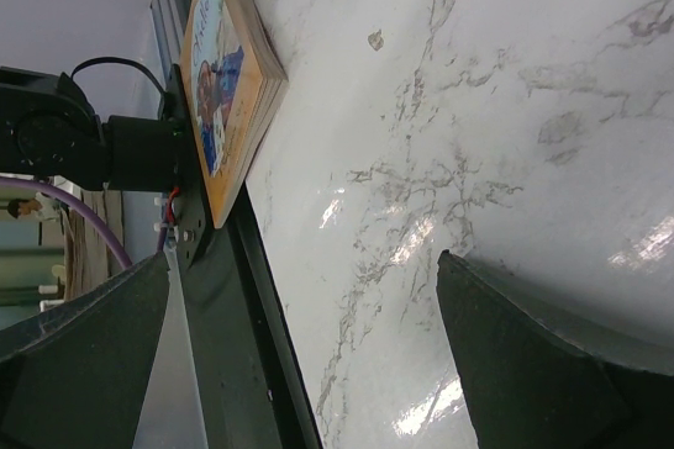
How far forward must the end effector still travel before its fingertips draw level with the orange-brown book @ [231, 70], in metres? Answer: 0.185 m
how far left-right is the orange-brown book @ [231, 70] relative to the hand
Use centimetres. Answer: Left 4.8 cm
